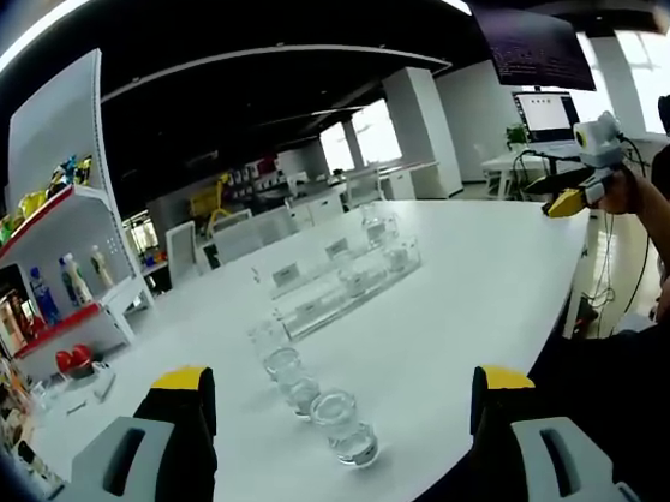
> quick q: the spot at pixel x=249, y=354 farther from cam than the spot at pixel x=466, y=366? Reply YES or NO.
YES
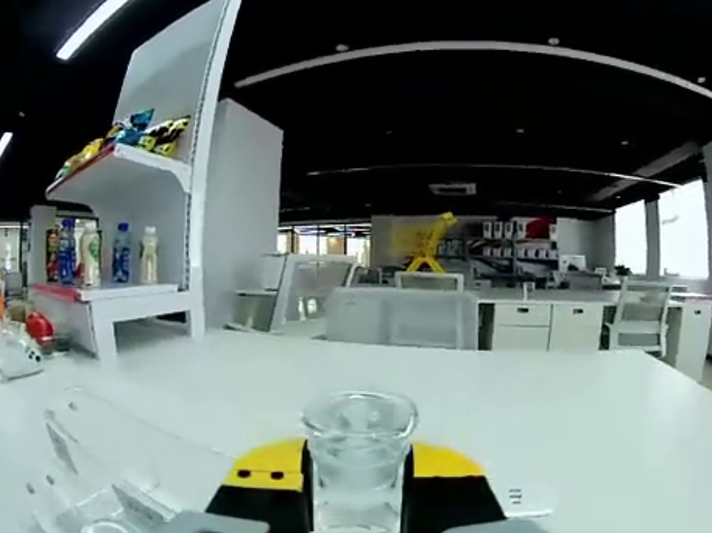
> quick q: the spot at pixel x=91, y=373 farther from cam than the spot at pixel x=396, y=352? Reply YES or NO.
NO
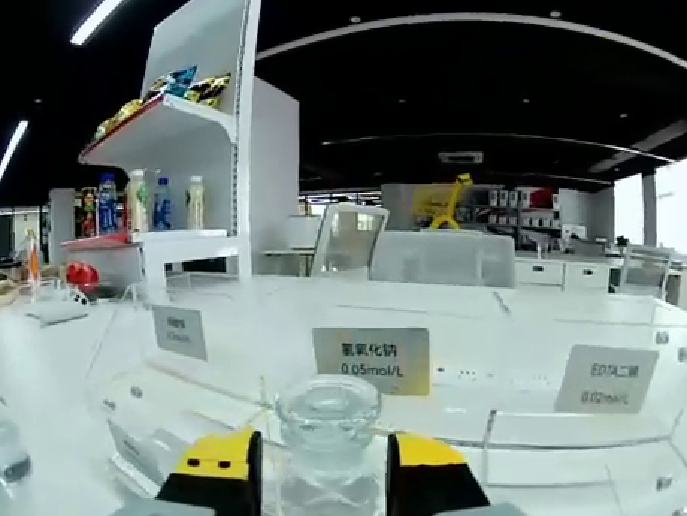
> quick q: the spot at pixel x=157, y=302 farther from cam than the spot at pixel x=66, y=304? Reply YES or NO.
NO
